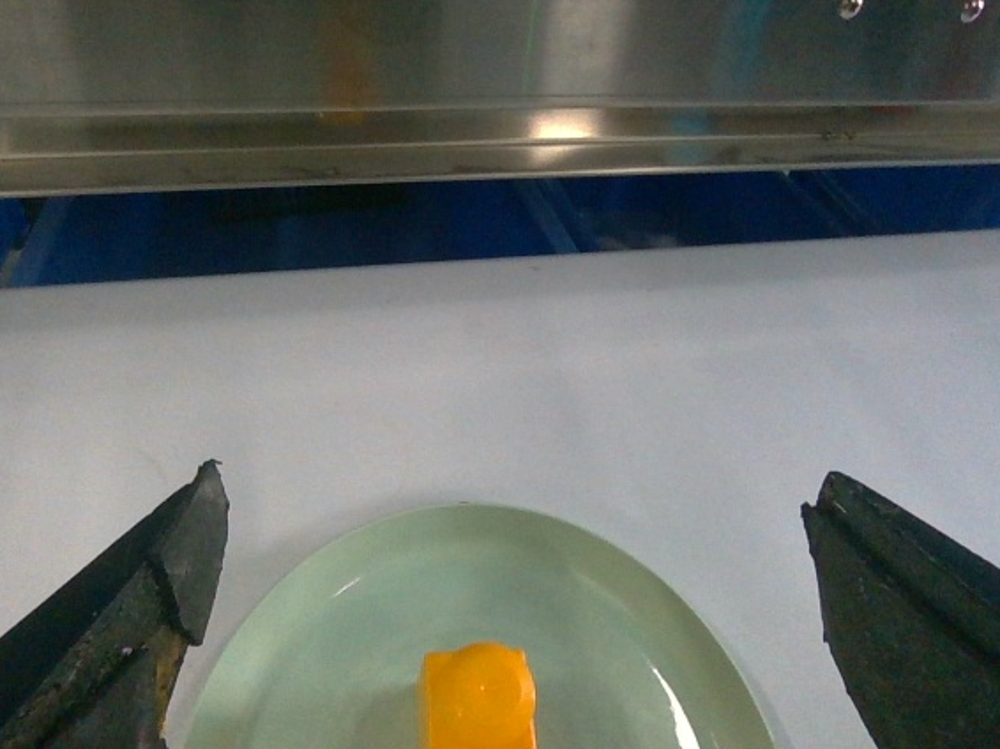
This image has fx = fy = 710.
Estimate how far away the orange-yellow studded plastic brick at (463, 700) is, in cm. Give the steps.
True size ≈ 3.1 cm
Edge pixels: (419, 700), (534, 700)
Size in pixels = 534 - 419 = 115 px
Distance from the camera = focal length · true size / size in pixels = 710 · 3.1 / 115 = 19.1 cm
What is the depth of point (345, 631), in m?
0.24
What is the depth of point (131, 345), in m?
0.33
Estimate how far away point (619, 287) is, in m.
0.39
